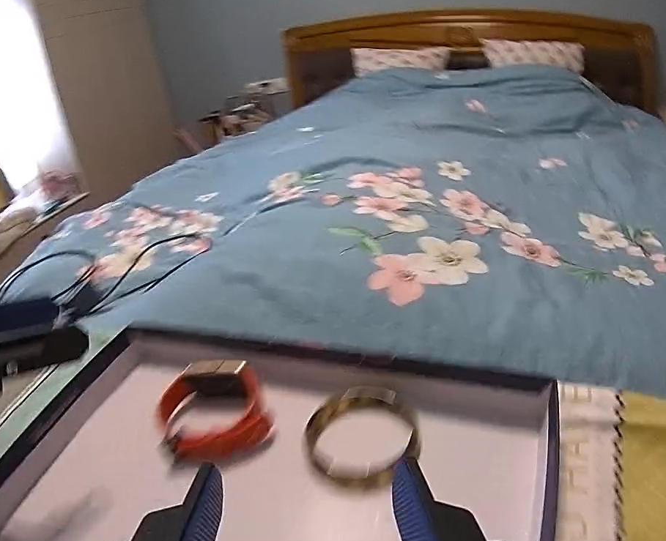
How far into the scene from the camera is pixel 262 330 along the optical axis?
18.86 inches

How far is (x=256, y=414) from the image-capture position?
9.47 inches

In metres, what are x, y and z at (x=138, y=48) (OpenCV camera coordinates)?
(-1.174, -1.473, 2.424)

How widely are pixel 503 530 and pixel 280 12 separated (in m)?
2.574

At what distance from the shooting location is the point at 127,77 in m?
2.392

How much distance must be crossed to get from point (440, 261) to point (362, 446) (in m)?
0.331

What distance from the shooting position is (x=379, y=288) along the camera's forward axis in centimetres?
48.1

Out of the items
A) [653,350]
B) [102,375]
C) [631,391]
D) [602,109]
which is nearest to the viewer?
[102,375]

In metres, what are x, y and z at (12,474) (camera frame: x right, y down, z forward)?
(-0.205, 0.119, 0.211)

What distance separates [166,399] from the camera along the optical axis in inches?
10.22

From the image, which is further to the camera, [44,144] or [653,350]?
[44,144]

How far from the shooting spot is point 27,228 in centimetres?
190.7

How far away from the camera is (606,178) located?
0.848m

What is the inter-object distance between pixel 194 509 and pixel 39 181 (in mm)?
2826

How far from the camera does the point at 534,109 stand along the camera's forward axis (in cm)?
140.2

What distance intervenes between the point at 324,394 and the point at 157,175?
1204 millimetres

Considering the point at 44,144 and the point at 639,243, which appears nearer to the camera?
the point at 639,243

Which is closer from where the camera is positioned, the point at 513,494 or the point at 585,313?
the point at 513,494

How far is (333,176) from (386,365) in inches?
23.37

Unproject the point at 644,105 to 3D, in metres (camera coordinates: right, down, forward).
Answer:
(1.386, -0.822, 1.579)

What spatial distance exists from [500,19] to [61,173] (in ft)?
7.887

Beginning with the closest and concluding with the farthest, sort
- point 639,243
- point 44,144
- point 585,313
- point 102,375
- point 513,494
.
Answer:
1. point 513,494
2. point 102,375
3. point 585,313
4. point 639,243
5. point 44,144

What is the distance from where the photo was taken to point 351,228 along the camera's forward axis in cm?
58.4
